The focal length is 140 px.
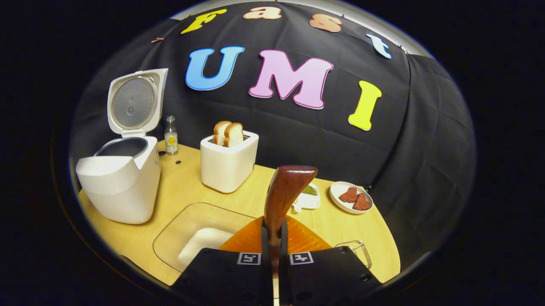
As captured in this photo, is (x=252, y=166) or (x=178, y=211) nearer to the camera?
(x=178, y=211)

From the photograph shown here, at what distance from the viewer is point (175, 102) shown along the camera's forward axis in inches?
21.73

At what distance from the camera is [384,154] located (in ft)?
2.147

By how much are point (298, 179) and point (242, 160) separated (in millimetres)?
322

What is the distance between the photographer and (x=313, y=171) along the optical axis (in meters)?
0.092

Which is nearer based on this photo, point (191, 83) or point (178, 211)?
point (178, 211)

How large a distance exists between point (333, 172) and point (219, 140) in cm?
62.2

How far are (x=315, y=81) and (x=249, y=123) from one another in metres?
0.390

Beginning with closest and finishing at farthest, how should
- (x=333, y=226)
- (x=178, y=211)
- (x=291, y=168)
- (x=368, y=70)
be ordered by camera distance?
(x=291, y=168) < (x=178, y=211) < (x=333, y=226) < (x=368, y=70)

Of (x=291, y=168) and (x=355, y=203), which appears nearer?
(x=291, y=168)

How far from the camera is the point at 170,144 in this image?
0.484 metres

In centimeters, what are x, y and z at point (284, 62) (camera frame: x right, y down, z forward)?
(5.2, -49.3, 48.7)

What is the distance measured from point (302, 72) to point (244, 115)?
0.359 m

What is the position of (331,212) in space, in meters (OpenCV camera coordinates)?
(0.183, 0.200, 0.366)

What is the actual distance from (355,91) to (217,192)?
0.776 meters

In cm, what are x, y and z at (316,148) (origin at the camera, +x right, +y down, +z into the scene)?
(21.6, -4.2, 65.9)

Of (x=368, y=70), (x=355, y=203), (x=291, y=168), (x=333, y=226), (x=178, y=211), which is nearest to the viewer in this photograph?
(x=291, y=168)

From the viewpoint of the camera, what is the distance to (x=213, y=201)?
338mm

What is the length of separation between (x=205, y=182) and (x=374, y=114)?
33.84 inches

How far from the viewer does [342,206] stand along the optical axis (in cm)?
37.8

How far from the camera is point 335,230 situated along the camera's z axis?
0.293 m

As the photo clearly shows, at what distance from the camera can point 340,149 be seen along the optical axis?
65.4 cm

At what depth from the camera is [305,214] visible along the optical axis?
35.3 centimetres
